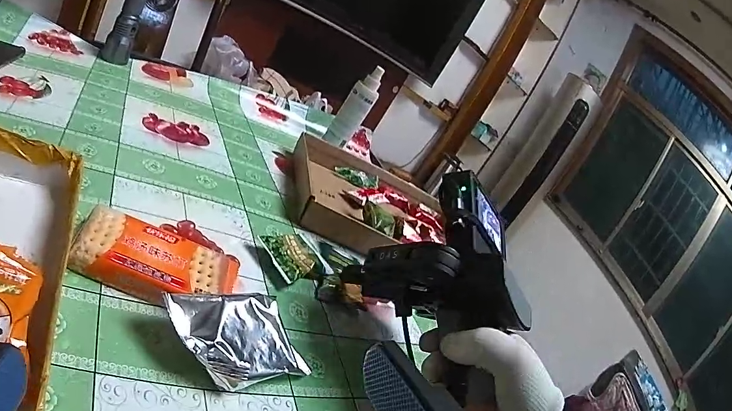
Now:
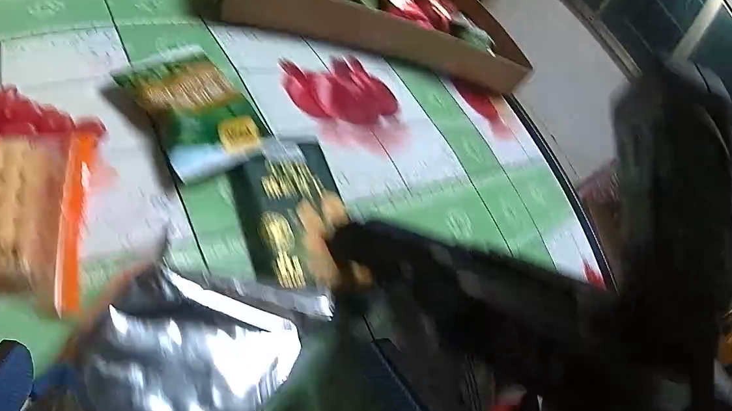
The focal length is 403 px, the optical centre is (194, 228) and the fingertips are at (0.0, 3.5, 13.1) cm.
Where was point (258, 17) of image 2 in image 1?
[322, 230]
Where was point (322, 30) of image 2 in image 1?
[356, 246]
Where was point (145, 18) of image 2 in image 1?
[261, 211]
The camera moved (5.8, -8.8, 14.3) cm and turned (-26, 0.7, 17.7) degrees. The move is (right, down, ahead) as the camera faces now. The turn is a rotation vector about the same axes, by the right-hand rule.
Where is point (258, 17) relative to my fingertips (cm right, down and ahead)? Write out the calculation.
In image 1: (322, 230)
Lens distortion: large, but it has little effect on this depth
Without the rotation = (322, 230) rotated by (26, -0.7, -17.7) degrees = (296, -9)
Disparity in x = 296 - 258 = 38 px
Pixels from centre = 296 - 194 = 102 px
Depth = (focal length * move right - pixels from centre * move ahead) / disparity = (403 * 5.8 - 102 * 14.3) / 38 = (2337.4 - 1458.6) / 38 = 878.8 / 38 = 23.1 cm
Right of the camera ≈ 4.2 cm
Down from the camera ≈ -13.5 cm
From the fingertips = (right, down, depth) - fingertips = (4.2, -13.5, 23.1) - (0.0, 3.5, 13.1) = (4.2, -17.0, 10.0) cm
Between the fingers? no
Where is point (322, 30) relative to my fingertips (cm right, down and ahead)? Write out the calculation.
In image 1: (356, 246)
Lens distortion: too large to triangulate
Depth by eye ≈ 24.3 cm
Right of the camera ≈ 8.8 cm
Down from the camera ≈ -13.6 cm
From the fingertips = (right, down, depth) - fingertips = (8.8, -13.6, 24.3) - (0.0, 3.5, 13.1) = (8.8, -17.1, 11.2) cm
Between the fingers? no
